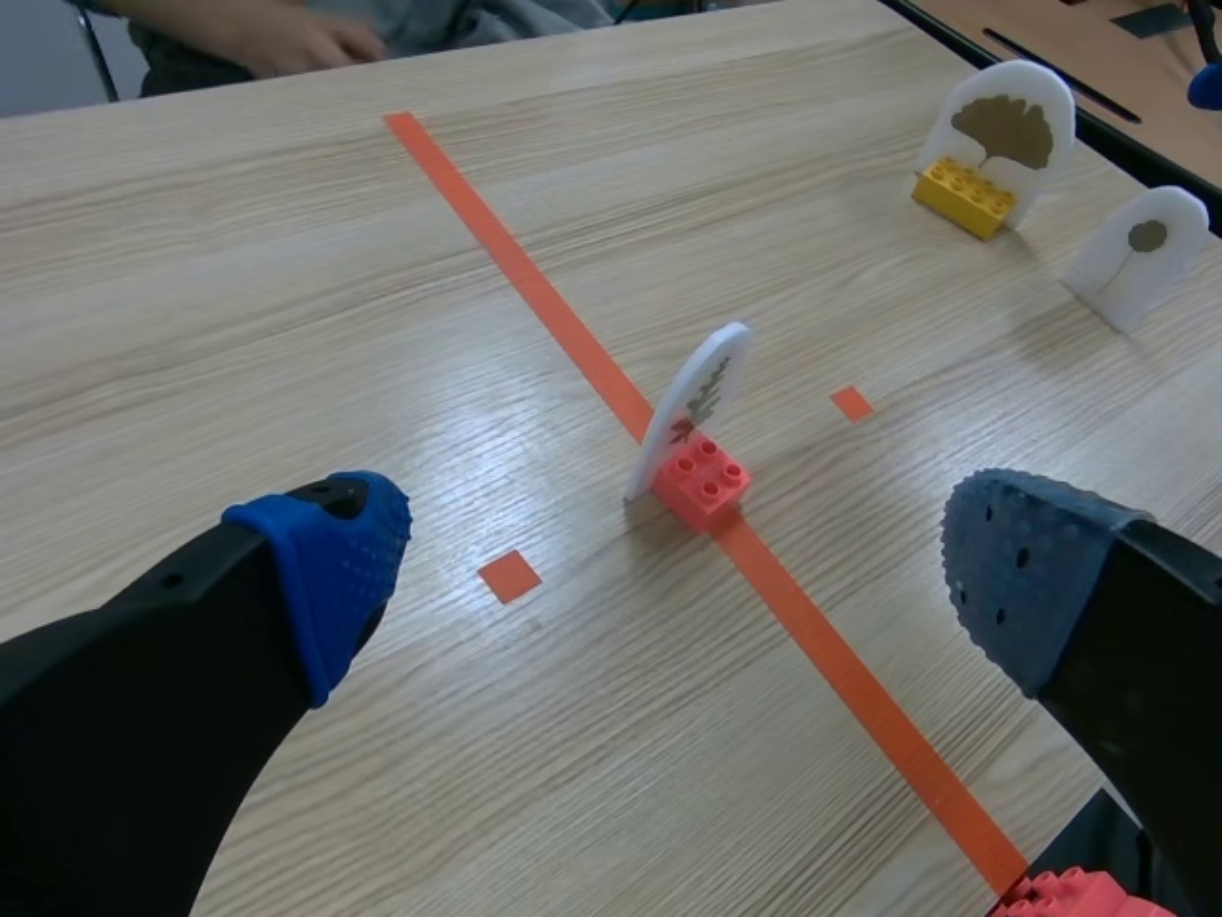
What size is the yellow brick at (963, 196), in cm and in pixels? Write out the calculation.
Actual size ≈ 6.5 cm
Edges: (922, 171), (1003, 220)
Size in pixels = sqrt((1003 - 922)^2 + (220 - 171)^2) = 95 px
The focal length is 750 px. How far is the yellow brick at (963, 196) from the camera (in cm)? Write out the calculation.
Depth = focal length * actual size / size in pixels = 750 * 6.5 / 95 = 51.3 cm
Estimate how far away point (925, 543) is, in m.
0.371
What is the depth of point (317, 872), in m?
0.247
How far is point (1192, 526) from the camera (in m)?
0.411
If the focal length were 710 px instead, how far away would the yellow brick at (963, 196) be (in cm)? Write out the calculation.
Depth = focal length * actual size / size in pixels = 710 * 6.5 / 95 = 48.6 cm
